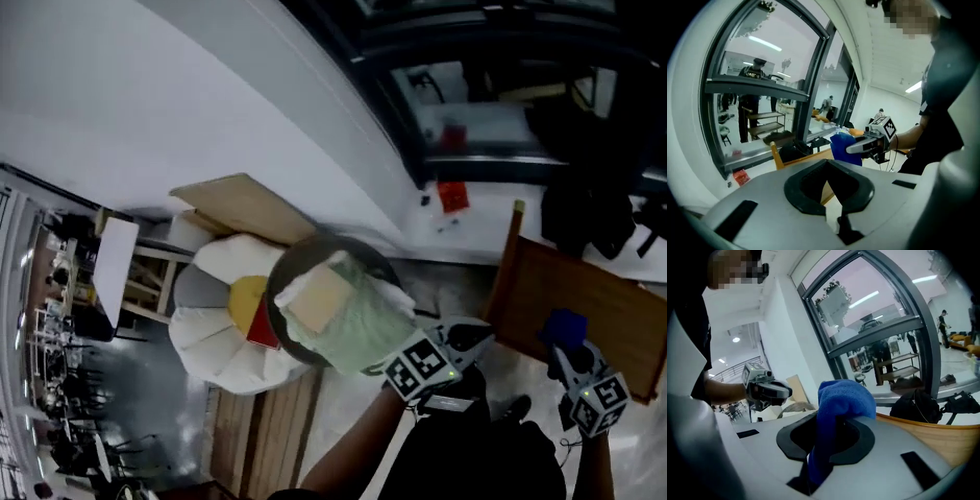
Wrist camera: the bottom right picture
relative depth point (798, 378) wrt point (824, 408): 84.7 cm
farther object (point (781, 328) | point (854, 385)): point (781, 328)
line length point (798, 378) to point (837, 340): 65.9 cm
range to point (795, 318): 61.5 cm
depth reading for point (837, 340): 73.1 cm
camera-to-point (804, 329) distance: 68.0 cm
